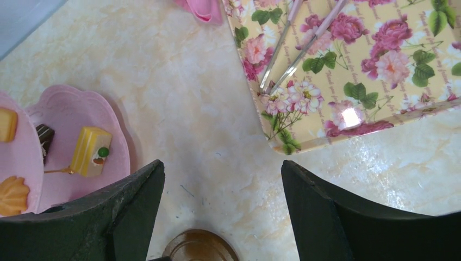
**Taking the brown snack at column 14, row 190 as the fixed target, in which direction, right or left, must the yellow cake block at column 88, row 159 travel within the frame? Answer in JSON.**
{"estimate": "left"}

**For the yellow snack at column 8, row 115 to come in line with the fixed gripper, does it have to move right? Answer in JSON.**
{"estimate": true}

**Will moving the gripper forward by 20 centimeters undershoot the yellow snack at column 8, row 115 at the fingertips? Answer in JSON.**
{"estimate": false}

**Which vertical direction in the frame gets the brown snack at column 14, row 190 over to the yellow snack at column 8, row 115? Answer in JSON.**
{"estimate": "up"}

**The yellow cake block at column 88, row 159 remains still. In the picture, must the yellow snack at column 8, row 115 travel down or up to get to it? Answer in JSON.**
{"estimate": "down"}

